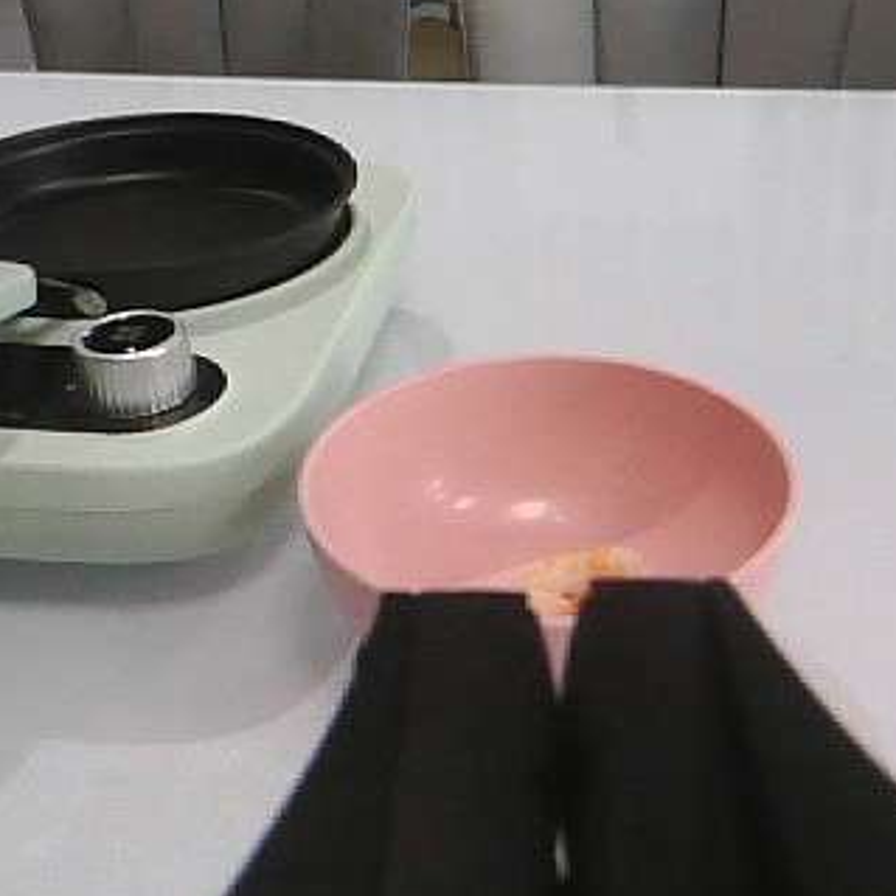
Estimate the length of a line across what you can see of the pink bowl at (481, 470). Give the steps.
True size ≈ 13.0 cm
Edge pixels: (302, 500), (790, 468)
Size in the image = sqrt((790 - 302)^2 + (500 - 468)^2) = 489 px
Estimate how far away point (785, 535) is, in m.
0.330
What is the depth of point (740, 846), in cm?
8.3
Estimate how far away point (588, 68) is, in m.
1.318
